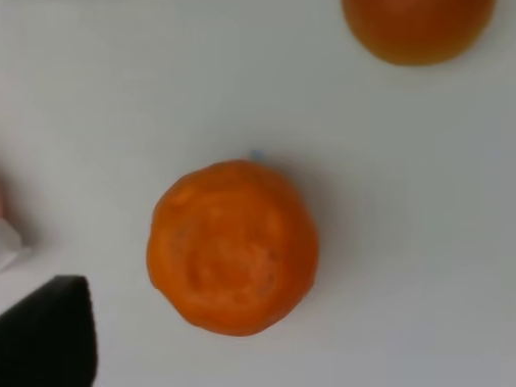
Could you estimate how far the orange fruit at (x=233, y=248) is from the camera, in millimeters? About 249 millimeters.
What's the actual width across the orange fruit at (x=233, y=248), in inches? roughly 2.8 inches
